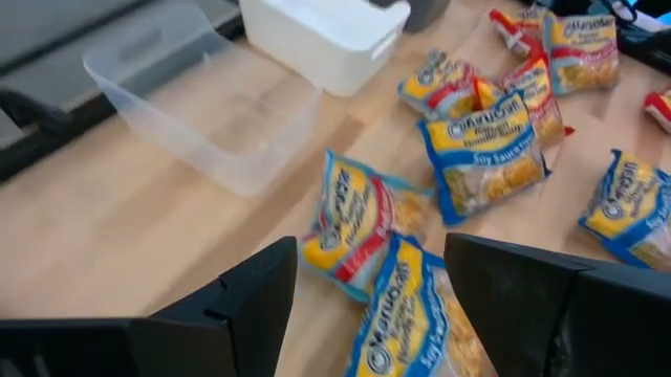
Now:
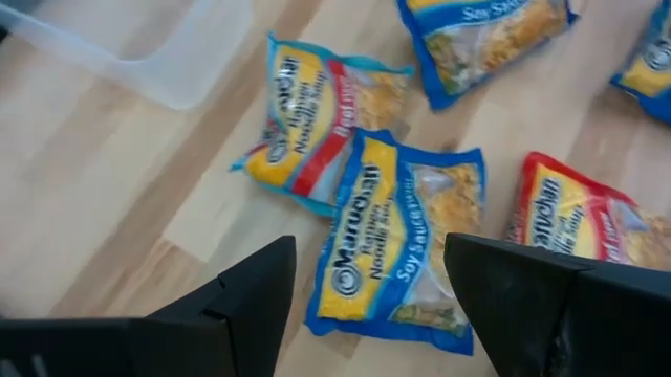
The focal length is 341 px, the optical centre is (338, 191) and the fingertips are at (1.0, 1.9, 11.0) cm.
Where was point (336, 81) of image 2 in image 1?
[378, 192]
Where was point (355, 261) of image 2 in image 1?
[385, 343]
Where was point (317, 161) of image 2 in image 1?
[360, 254]
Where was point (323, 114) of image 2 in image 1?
[368, 216]
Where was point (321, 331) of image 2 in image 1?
out of view
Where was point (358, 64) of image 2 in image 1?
[392, 182]
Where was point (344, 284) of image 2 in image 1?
[376, 363]
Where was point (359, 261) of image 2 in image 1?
[388, 344]
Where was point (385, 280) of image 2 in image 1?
[410, 364]
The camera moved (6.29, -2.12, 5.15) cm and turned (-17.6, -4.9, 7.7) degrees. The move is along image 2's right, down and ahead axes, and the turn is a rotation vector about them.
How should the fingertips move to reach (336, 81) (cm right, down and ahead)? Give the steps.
Match in image 1: (378, 192)
Lens distortion: small
Without the rotation = (378, 192) rotated by (17.6, 4.9, -7.7) degrees = (403, 75)
Parallax in x = 403 - 336 = 67 px
Pixels from centre = 403 - 338 = 65 px
Depth = (focal length * move right - pixels from centre * move ahead) / parallax = (341 * 6.29 - 65 * 5.15) / 67 = (2144.89 - 334.75) / 67 = 1810.14 / 67 = 27.0 cm
Right of the camera = (x - centre x) * depth / focal length = (336 - 338) * 27.0 / 341 = -0.2 cm
Down from the camera = (y - centre y) * depth / focal length = (81 - 191) * 27.0 / 341 = -8.7 cm
Offset = (right, down, depth) - fingertips = (-0.2, -8.7, 27.0) - (1.0, 1.9, 11.0) = (-1.2, -10.6, 16.0) cm
Between the fingers? no
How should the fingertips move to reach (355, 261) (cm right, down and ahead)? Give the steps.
Match in image 1: (385, 343)
Lens distortion: small
Without the rotation = (385, 343) rotated by (17.6, 4.9, -7.7) degrees = (422, 222)
Parallax in x = 422 - 355 = 67 px
Pixels from centre = 422 - 338 = 84 px
Depth = (focal length * move right - pixels from centre * move ahead) / parallax = (341 * 6.29 - 84 * 5.15) / 67 = (2144.89 - 432.6) / 67 = 1712.29 / 67 = 25.6 cm
Right of the camera = (x - centre x) * depth / focal length = (355 - 338) * 25.6 / 341 = 1.3 cm
Down from the camera = (y - centre y) * depth / focal length = (261 - 191) * 25.6 / 341 = 5.3 cm
Offset = (right, down, depth) - fingertips = (1.3, 5.3, 25.6) - (1.0, 1.9, 11.0) = (0.3, 3.4, 14.6) cm
Between the fingers? no
